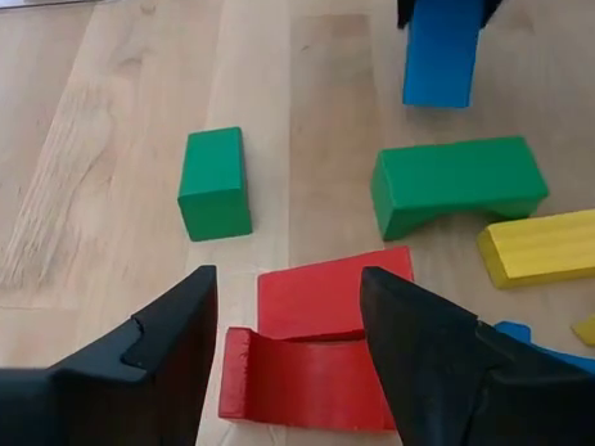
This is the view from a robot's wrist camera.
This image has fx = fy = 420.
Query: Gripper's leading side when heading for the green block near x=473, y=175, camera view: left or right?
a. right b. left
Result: a.
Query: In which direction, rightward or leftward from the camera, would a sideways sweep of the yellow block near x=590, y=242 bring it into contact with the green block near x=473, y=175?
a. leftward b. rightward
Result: a.
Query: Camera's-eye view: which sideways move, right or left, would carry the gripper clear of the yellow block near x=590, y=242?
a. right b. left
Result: b.
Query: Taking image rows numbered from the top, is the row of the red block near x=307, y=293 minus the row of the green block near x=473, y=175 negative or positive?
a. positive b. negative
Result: a.
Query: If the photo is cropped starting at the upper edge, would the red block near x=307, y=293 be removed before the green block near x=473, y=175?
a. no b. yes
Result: a.
